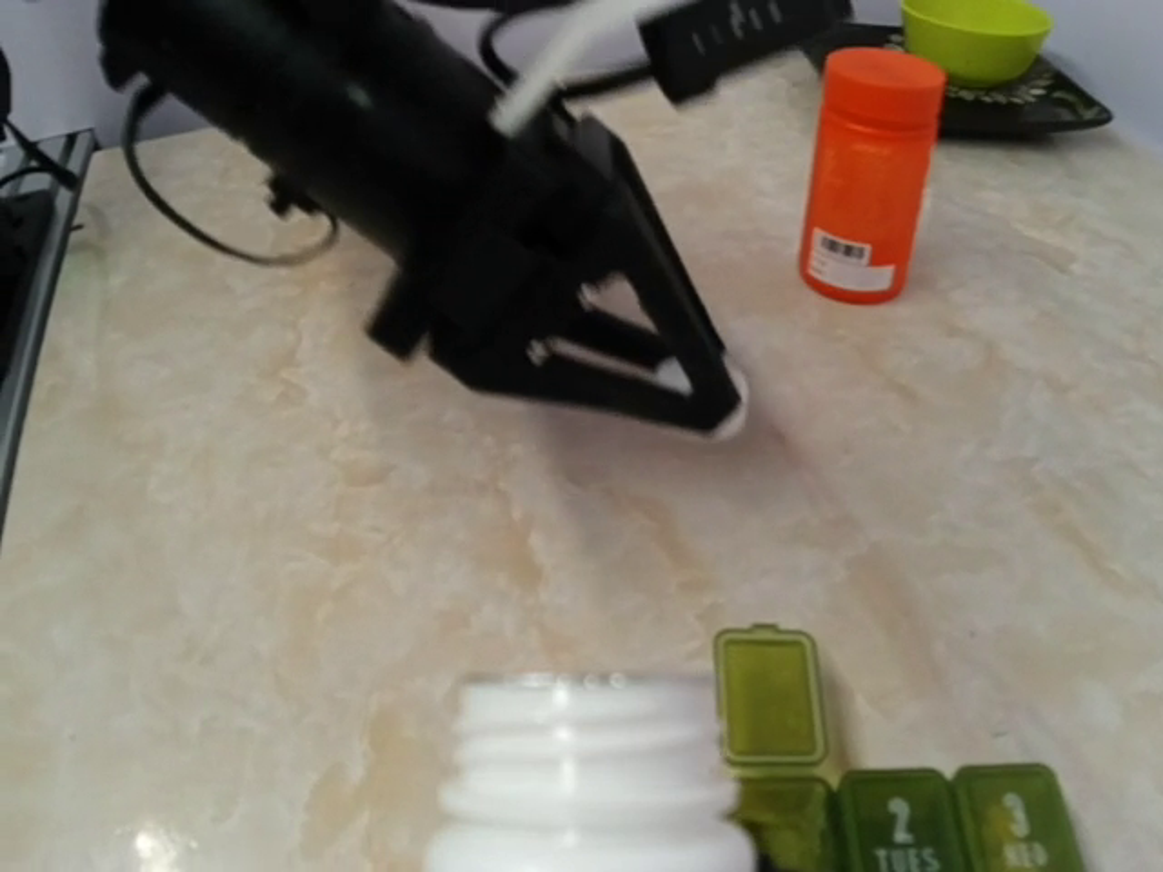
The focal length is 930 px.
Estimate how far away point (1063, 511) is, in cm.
31.8
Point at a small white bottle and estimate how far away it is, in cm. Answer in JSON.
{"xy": [591, 772], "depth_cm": 7.5}
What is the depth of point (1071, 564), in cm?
29.9
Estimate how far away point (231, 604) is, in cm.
29.2
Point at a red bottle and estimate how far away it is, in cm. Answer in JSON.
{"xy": [882, 95], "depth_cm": 35.4}
